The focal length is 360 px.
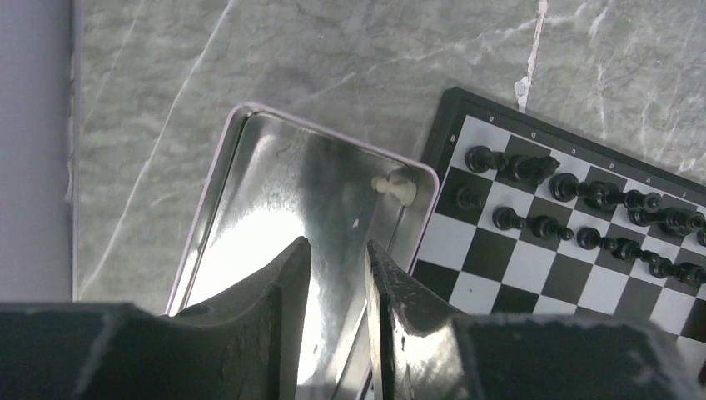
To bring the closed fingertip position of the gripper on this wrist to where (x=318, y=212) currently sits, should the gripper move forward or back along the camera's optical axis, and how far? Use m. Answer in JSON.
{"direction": "forward", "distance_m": 0.086}

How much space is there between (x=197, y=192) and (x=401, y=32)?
0.534 ft

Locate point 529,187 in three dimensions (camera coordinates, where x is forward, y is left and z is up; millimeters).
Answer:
(236, -117, 10)

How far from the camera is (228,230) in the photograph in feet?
0.753

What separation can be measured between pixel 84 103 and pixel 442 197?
22.2 cm

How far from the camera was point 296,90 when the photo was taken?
0.223 meters

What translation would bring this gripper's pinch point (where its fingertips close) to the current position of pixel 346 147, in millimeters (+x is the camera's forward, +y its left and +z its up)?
(82, -3, 52)

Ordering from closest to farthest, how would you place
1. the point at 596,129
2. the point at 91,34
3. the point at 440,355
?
the point at 440,355 < the point at 91,34 < the point at 596,129

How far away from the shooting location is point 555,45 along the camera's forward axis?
24.2cm

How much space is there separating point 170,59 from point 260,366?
0.205m

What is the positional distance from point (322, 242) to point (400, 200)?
58mm

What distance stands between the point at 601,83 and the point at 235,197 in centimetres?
26.3

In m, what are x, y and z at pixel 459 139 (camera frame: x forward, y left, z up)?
(0.225, -0.067, 0.039)

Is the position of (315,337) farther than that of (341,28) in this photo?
Yes

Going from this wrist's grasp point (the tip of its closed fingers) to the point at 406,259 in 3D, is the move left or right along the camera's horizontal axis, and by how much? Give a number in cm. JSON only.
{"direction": "right", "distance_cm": 4.1}

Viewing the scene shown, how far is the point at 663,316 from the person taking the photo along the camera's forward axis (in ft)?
0.874

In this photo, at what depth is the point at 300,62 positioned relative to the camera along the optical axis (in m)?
0.221

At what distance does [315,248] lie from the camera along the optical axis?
239 mm

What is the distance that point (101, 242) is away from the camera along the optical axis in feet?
0.723

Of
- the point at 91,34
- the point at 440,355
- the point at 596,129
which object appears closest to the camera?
the point at 440,355

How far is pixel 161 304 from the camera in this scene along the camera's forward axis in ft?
0.758

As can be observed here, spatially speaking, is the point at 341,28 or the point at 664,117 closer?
the point at 341,28

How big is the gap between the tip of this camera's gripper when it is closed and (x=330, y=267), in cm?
9.7

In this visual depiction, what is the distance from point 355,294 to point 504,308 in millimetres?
103

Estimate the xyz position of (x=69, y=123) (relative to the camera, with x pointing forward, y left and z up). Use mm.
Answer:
(229, 182, 51)

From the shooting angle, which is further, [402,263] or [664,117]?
[664,117]

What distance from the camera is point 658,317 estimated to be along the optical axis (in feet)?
0.871
